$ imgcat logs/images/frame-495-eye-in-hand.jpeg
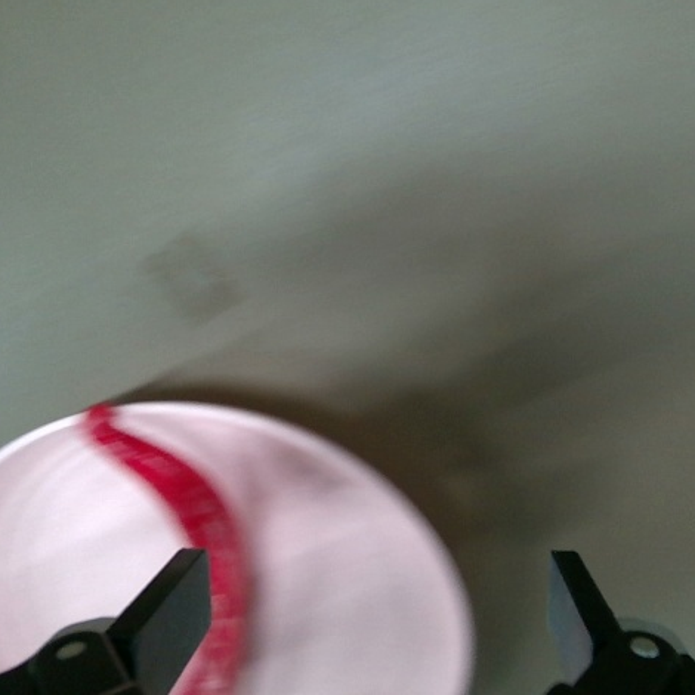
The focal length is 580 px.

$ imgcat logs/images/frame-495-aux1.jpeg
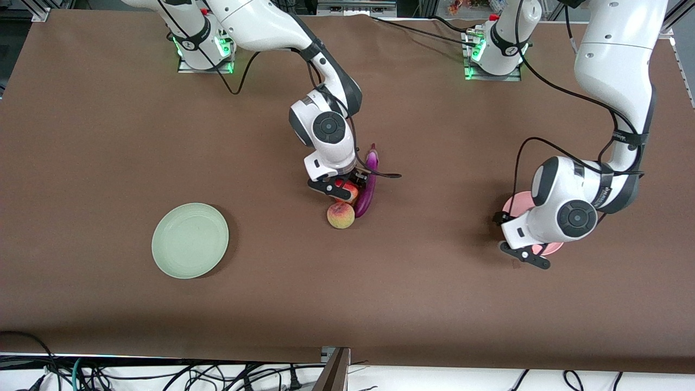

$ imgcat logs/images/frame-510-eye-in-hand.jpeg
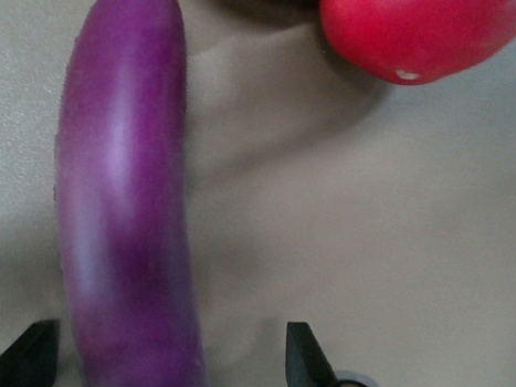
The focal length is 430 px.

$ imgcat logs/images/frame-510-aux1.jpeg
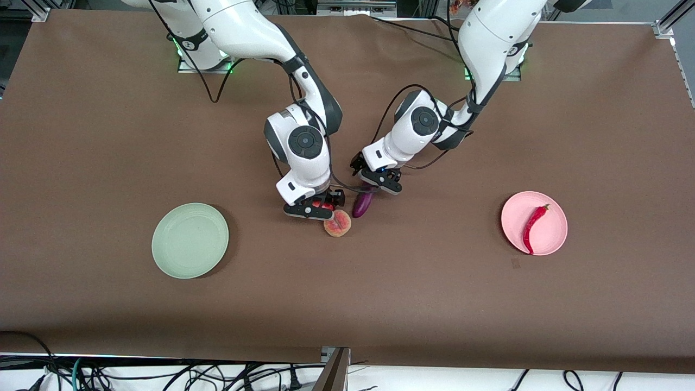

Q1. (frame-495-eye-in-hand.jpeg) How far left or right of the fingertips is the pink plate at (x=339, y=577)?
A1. 1.9 centimeters to the left.

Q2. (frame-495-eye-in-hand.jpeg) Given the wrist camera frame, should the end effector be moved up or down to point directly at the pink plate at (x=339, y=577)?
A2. Down.

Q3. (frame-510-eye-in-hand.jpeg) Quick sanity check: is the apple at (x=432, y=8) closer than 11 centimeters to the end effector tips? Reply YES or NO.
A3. NO.

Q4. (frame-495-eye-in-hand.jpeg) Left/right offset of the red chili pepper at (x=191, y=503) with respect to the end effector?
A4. 7.0 centimeters to the left.

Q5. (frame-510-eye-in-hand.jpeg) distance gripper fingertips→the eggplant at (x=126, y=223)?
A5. 6.8 centimeters.

